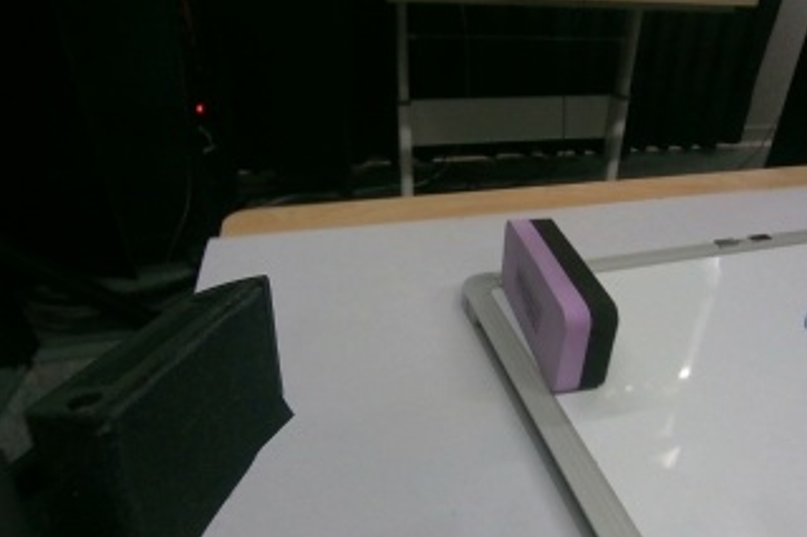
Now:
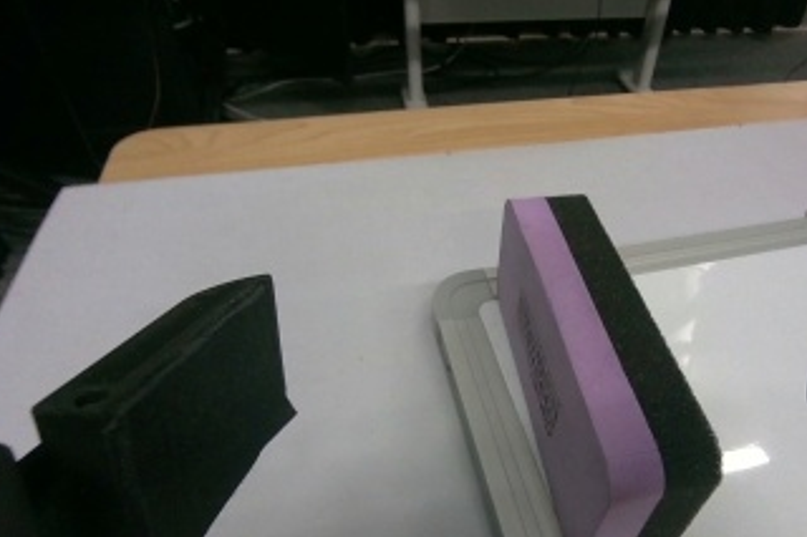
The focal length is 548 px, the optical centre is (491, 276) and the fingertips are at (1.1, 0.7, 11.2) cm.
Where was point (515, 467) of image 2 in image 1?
[518, 358]
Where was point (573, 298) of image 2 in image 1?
[547, 256]
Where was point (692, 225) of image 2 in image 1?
[630, 252]
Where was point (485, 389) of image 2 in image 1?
[498, 325]
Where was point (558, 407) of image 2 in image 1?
[540, 311]
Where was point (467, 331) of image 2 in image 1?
[484, 301]
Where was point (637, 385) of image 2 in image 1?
[586, 299]
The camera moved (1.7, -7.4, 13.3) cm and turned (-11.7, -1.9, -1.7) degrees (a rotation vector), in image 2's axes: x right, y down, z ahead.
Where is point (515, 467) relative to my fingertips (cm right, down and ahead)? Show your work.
In image 1: (518, 358)
Lens distortion: small
Without the rotation = (518, 358) rotated by (11.7, 1.9, 1.7) degrees = (535, 247)
Parallax in y = 247 - 467 = -220 px
Pixels from centre = 247 - 276 = -29 px
Depth = (focal length * move down - pixels from centre * move ahead) / parallax = (548 * (-7.4) - (-29) * 13.3) / (-220) = (-4055.2 - (-385.7)) / (-220) = -3669.5 / (-220) = 16.7 cm
Right of the camera = (x - centre x) * depth / focal length = (515 - 491) * 16.7 / 548 = 0.7 cm
Down from the camera = (y - centre y) * depth / focal length = (467 - 276) * 16.7 / 548 = 5.8 cm
From the fingertips = (right, down, depth) - fingertips = (0.7, 5.8, 16.7) - (1.1, 0.7, 11.2) = (-0.4, 5.1, 5.5) cm
Between the fingers? no
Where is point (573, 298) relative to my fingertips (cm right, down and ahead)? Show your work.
In image 1: (547, 256)
Lens distortion: small
Without the rotation = (547, 256) rotated by (11.7, 1.9, 1.7) degrees = (570, 143)
Parallax in y = 143 - 298 = -155 px
Pixels from centre = 143 - 276 = -133 px
Depth = (focal length * move down - pixels from centre * move ahead) / parallax = (548 * (-7.4) - (-133) * 13.3) / (-155) = (-4055.2 - (-1768.9)) / (-155) = -2286.3 / (-155) = 14.8 cm
Right of the camera = (x - centre x) * depth / focal length = (573 - 491) * 14.8 / 548 = 2.2 cm
Down from the camera = (y - centre y) * depth / focal length = (298 - 276) * 14.8 / 548 = 0.6 cm
From the fingertips = (right, down, depth) - fingertips = (2.2, 0.6, 14.8) - (1.1, 0.7, 11.2) = (1.1, -0.1, 3.6) cm
Between the fingers? no
